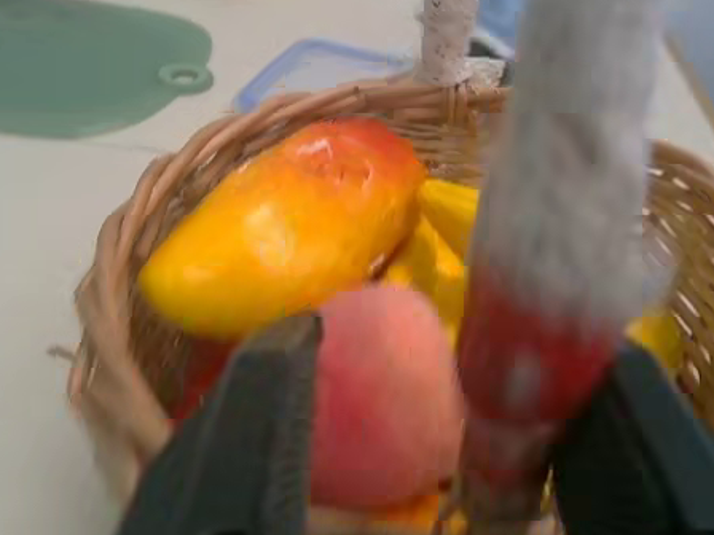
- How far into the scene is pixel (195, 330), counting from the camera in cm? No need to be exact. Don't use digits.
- eighteen centimetres
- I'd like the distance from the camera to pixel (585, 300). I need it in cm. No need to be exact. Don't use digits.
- six centimetres
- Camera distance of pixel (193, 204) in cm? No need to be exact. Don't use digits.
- twenty centimetres
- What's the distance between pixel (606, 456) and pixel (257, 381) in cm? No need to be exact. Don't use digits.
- four centimetres
